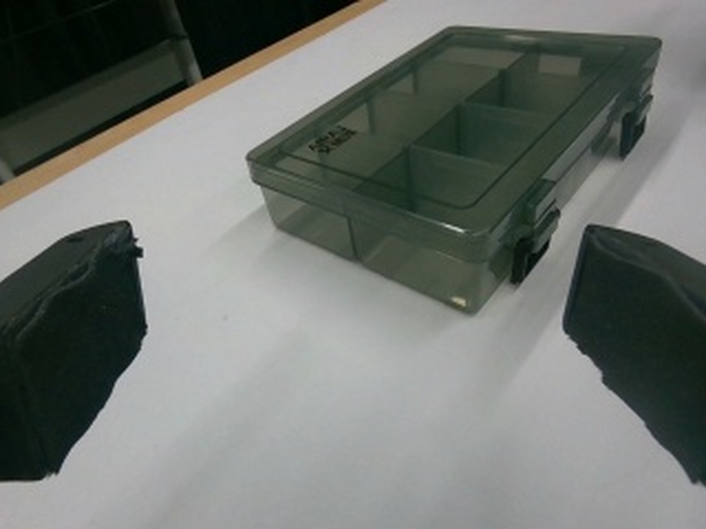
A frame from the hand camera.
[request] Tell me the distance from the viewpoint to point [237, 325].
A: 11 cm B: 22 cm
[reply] B
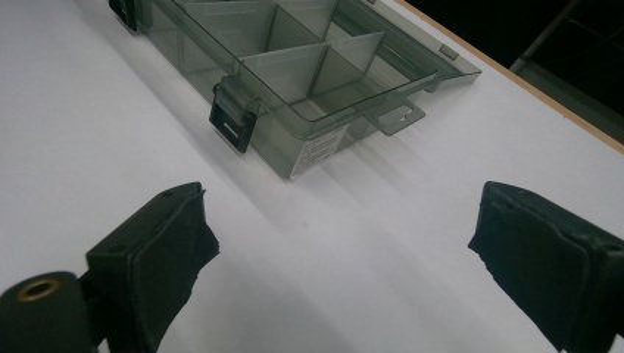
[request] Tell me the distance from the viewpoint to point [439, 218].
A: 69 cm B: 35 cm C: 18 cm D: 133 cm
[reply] C
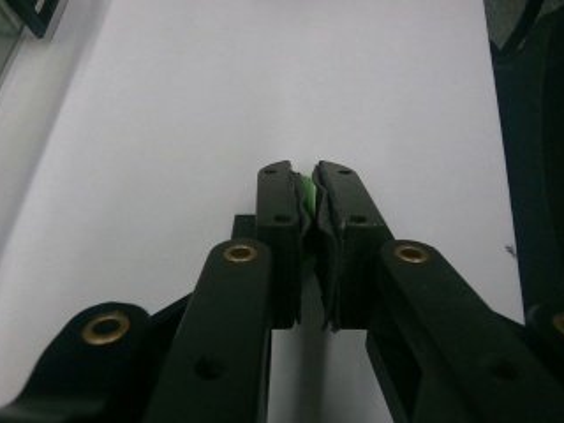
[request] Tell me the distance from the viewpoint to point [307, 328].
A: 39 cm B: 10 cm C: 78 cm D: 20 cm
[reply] B
